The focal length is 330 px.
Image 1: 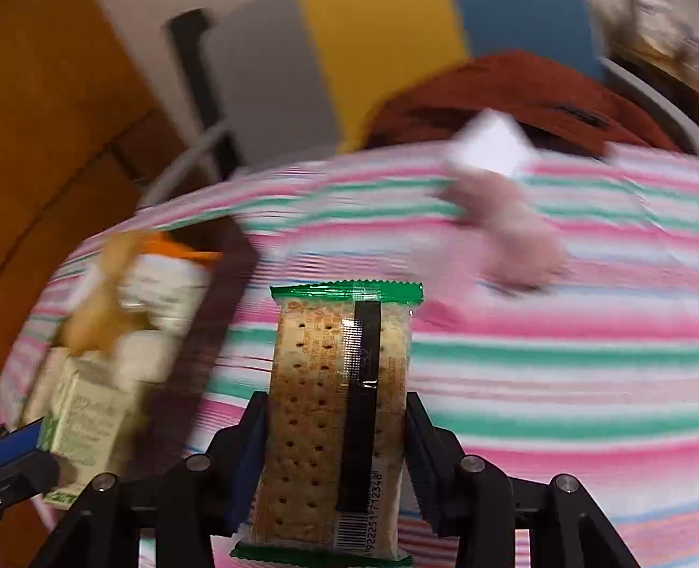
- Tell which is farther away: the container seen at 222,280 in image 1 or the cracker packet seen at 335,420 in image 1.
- The container.
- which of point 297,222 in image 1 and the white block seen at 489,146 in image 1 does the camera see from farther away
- Point 297,222 in image 1.
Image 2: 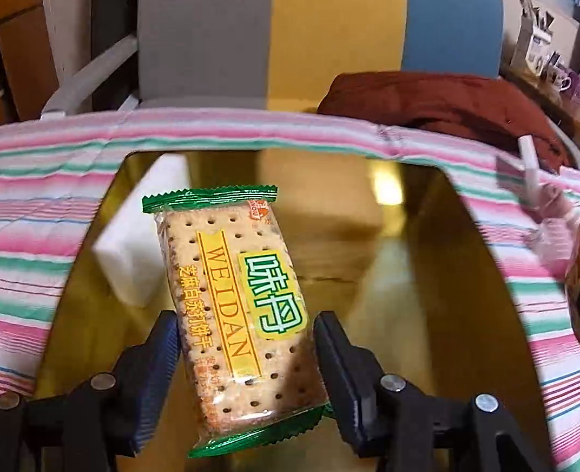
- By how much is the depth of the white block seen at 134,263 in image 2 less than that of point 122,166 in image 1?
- 85.3 centimetres.
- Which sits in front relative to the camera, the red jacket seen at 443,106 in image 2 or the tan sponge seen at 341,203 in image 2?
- The tan sponge.
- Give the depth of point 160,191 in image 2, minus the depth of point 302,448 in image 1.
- 10.9 centimetres.
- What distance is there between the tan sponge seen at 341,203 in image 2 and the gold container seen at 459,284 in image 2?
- 13.0 centimetres.
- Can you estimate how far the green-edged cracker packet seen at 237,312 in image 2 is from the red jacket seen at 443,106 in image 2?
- 48.7 centimetres.
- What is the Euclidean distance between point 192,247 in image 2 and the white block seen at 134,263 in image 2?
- 8.0 centimetres.
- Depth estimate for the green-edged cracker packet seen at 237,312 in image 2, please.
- 11.4 centimetres.
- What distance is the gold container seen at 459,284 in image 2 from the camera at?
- 23.8 centimetres.
